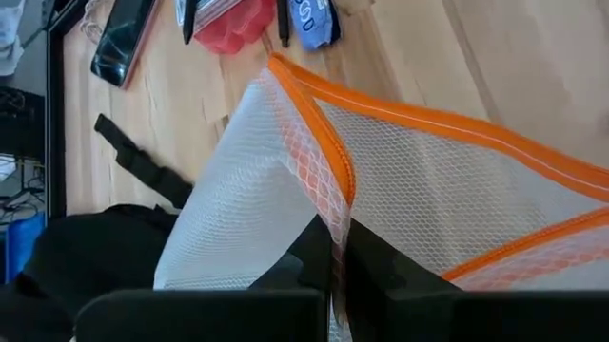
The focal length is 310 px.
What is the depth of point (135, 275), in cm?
28.6
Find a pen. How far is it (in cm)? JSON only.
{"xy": [191, 15], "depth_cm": 30.8}
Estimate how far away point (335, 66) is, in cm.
27.2
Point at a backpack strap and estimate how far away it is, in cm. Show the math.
Position in the image: (164, 180)
Edges: (131, 173), (146, 153)
Span in pixels = √((146 − 131)² + (173 − 153)²) = 25 px
True span ≈ 3.0 cm
Distance = focal length × true span ÷ span in pixels = 310 × 3.0 ÷ 25 = 37.2 cm
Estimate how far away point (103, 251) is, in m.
0.30
